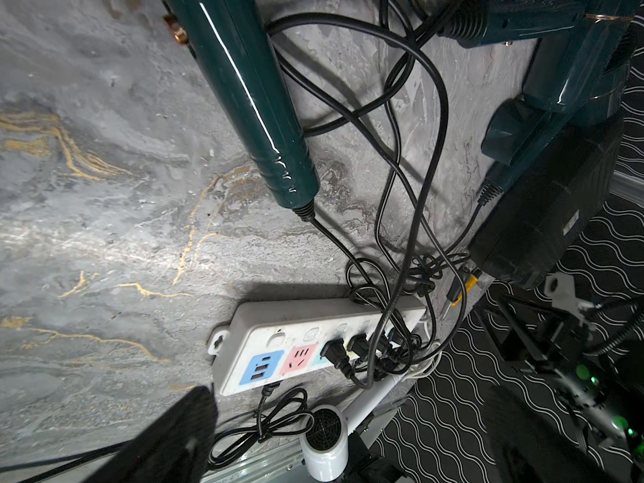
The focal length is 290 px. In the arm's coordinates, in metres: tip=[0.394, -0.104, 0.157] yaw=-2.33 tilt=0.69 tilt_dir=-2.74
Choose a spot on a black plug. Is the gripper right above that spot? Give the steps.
Black plug: pixel (333, 350)
Spot straight below the gripper: (212, 198)
Gap right in the image ≈ 0.056 m
Gap up in the image ≈ -0.184 m
Image right, in the arm's axes = (cos(yaw), sin(yaw)) = (cos(-2.33), sin(-2.33)) = (-0.688, -0.725)
Image up, in the arm's axes = (-sin(yaw), cos(yaw)) = (0.725, -0.688)
Move = gap right * image right + gap up * image up = 0.056 * (-0.688, -0.725) + (-0.184) * (0.725, -0.688) = (-0.172, 0.086) m
Goal = tip + move = (0.394, -0.104) + (-0.172, 0.086) = (0.222, -0.018) m
Length of the move = sqrt((-0.172)^2 + 0.086^2) = 0.192 m
Lined up (within 0.02 m)? 0.192 >= 0.02, so no
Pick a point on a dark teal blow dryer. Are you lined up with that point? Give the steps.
Dark teal blow dryer: pixel (219, 27)
Spot straight below the gripper: (212, 198)
Gap right in the image ≈ 0.018 m
Gap up in the image ≈ 0.086 m
Image right, in the arm's axes = (cos(yaw), sin(yaw)) = (cos(-2.33), sin(-2.33)) = (-0.688, -0.725)
Image up, in the arm's axes = (-sin(yaw), cos(yaw)) = (0.725, -0.688)
Move = gap right * image right + gap up * image up = 0.018 * (-0.688, -0.725) + 0.086 * (0.725, -0.688) = (0.050, -0.072) m
Goal = tip + move = (0.394, -0.104) + (0.050, -0.072) = (0.444, -0.176) m
Length of the move = sqrt(0.050^2 + (-0.072)^2) = 0.088 m
Lined up (within 0.02 m)? 0.088 >= 0.02, so no
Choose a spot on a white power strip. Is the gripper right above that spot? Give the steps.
White power strip: pixel (265, 348)
Spot straight below the gripper: (212, 198)
Gap right in the image ≈ -0.005 m (as if seen from straight overhead; perspective puts the point's pixel right of the landing spot)
Gap up in the image ≈ -0.126 m
Image right, in the arm's axes = (cos(yaw), sin(yaw)) = (cos(-2.33), sin(-2.33)) = (-0.688, -0.725)
Image up, in the arm's axes = (-sin(yaw), cos(yaw)) = (0.725, -0.688)
Move = gap right * image right + gap up * image up = -0.005 * (-0.688, -0.725) + (-0.126) * (0.725, -0.688) = (-0.088, 0.090) m
Goal = tip + move = (0.394, -0.104) + (-0.088, 0.090) = (0.306, -0.014) m
Length of the move = sqrt((-0.088)^2 + 0.090^2) = 0.126 m
Lined up (within 0.02 m)? 0.126 >= 0.02, so no
